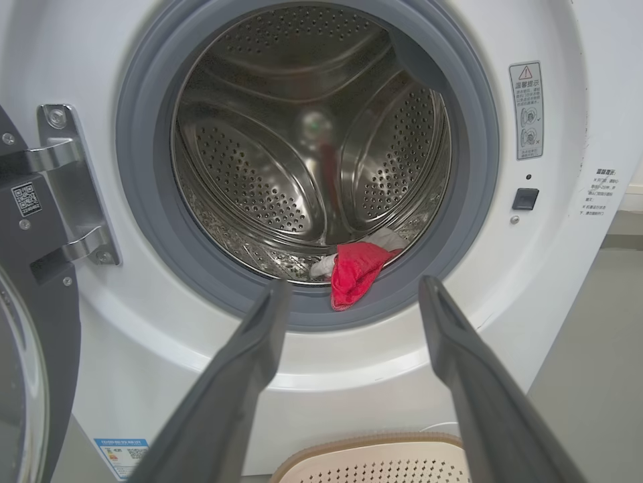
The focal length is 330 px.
### Is it more than 600 mm from the camera to the door hinge located at <69, 187>? Yes or no?
no

### Depth estimate for the spot at <360, 304>, please. (in mm)
377 mm

### What's the straight distance from the spot at <360, 304> over to the door hinge located at <69, 187>? (in mm)
294 mm

### Which is closer: the spot at <492, 237>, the spot at <435, 445>?
the spot at <492, 237>

### From this vantage point, how far off is the spot at <23, 235>? (in mm)
243 mm

### The spot at <135, 104> is how far from the camera? (in mm)
271 mm

### Give me the range from the camera to the spot at <120, 156>. (in mm)
290 mm

### How far do you reckon the spot at <135, 104> is from the spot at <492, 237>? (in mm)
347 mm

